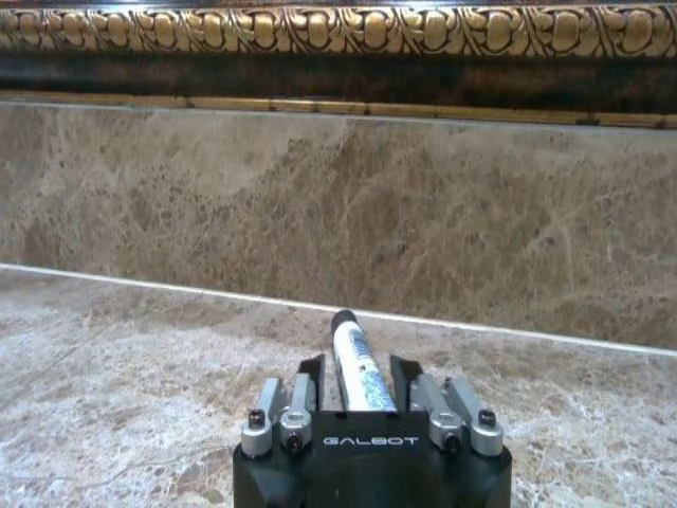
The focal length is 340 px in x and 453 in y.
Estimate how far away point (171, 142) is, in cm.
28.8
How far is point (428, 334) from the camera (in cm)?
27.6
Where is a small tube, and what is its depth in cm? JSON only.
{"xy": [355, 365], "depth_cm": 20.6}
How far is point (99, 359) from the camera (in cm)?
24.4
